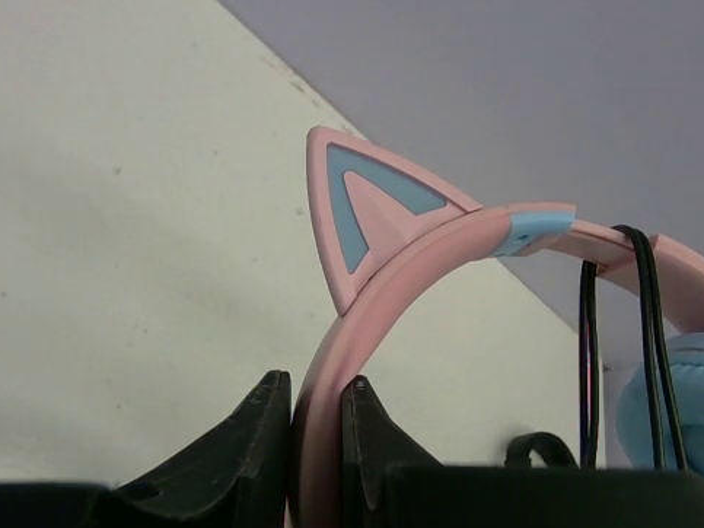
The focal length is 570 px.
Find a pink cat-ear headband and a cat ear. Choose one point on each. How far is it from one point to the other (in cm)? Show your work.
Pink cat-ear headband: at (397, 228), depth ≈ 14.3 cm
Cat ear: at (373, 202), depth ≈ 14.4 cm
Difference across the image ≈ 0.9 cm
Depth difference = 14.4 − 14.3 = 0.1 cm
Total distance = √(difference across the image² + depth difference²) = √(0.9² + 0.1²) = 0.9 cm
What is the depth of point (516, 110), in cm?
59.9
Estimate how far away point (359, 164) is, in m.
0.15
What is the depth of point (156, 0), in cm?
50.5
